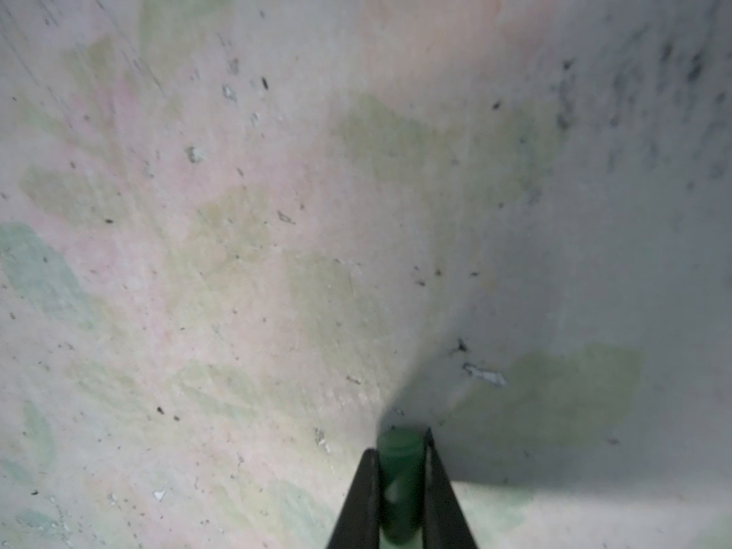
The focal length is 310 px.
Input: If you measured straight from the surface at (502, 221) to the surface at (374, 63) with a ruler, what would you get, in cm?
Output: approximately 4 cm
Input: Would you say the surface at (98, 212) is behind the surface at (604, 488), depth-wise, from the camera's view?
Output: yep
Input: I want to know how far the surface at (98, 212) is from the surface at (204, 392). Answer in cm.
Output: approximately 7 cm
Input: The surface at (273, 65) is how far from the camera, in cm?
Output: approximately 8 cm
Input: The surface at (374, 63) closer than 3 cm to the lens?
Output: nope
